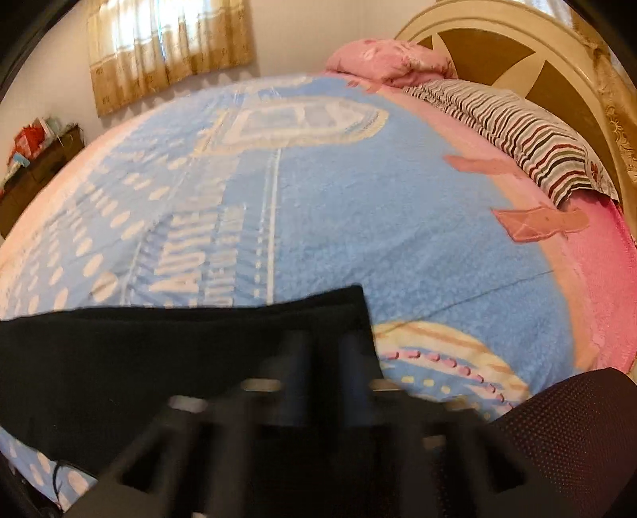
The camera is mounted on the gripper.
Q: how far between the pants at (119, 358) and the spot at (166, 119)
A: about 77.9cm
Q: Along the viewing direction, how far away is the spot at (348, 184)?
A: about 23.2cm
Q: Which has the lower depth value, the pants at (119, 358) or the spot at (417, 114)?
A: the pants at (119, 358)
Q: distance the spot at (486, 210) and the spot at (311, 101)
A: about 45.5cm
